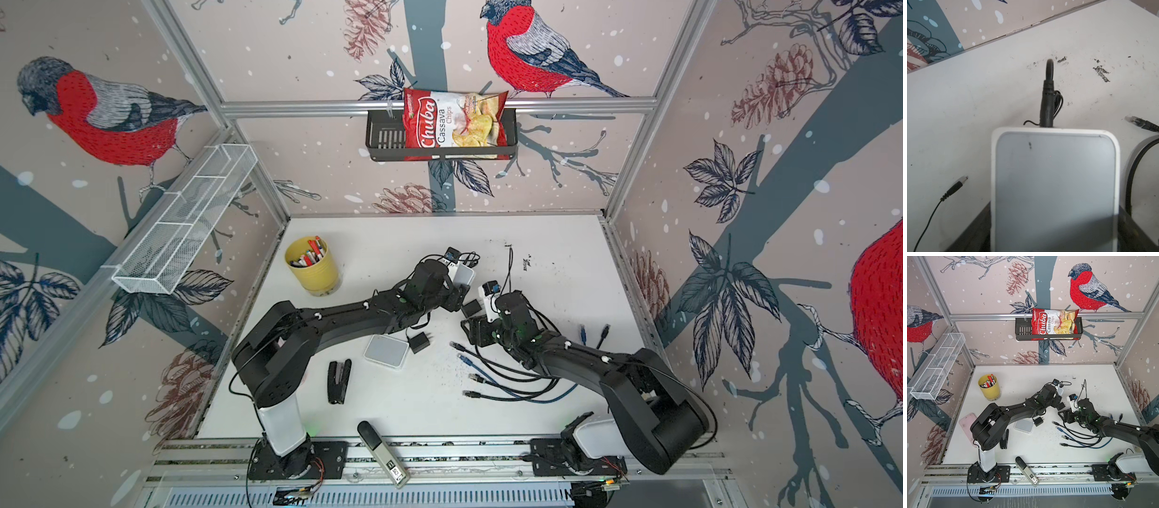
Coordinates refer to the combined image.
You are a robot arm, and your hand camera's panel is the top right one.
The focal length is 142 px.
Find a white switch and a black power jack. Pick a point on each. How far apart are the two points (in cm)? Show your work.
White switch: pixel (1055, 179), depth ≈ 7.6 cm
Black power jack: pixel (1047, 104), depth ≈ 8.2 cm
Offset in the image plane ≈ 3.8 cm
Depth offset = 8.2 - 7.6 = 0.6 cm
Straight-line distance = √(offset in the image plane² + depth offset²) = √(3.8² + 0.6²) = 3.8 cm
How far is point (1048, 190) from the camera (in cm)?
7.6
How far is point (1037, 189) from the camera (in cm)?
7.6
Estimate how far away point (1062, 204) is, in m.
0.076
